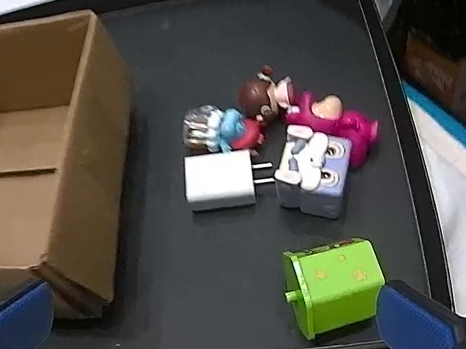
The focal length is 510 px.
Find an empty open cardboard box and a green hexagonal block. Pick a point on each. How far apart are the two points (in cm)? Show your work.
Empty open cardboard box: pixel (6, 174), depth ≈ 38.4 cm
Green hexagonal block: pixel (334, 287), depth ≈ 26.1 cm
Difference in the image plane ≈ 23.6 cm
Depth difference = 38.4 - 26.1 = 12.3 cm
Distance = √(difference in the image plane² + depth difference²) = √(23.6² + 12.3²) = 26.6 cm
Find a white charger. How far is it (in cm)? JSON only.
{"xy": [220, 180], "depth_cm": 33.9}
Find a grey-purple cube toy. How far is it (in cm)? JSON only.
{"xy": [313, 176], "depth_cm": 30.9}
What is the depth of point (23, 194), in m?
0.372
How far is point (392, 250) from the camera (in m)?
0.312
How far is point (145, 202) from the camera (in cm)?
36.1
